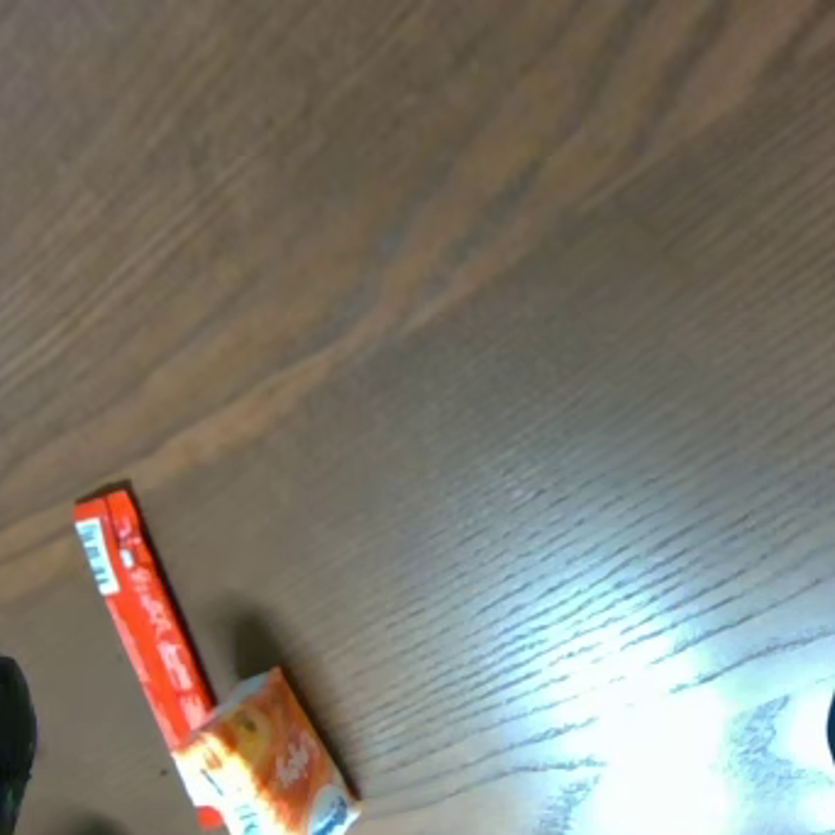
Expressed in the hand's own frame, the displacement to the small crinkled packet at (260, 770) is 6 centimeters to the left, 17 centimeters down and 15 centimeters forward.
The distance between the lens and the red packet at (128, 574) is 34 centimeters.
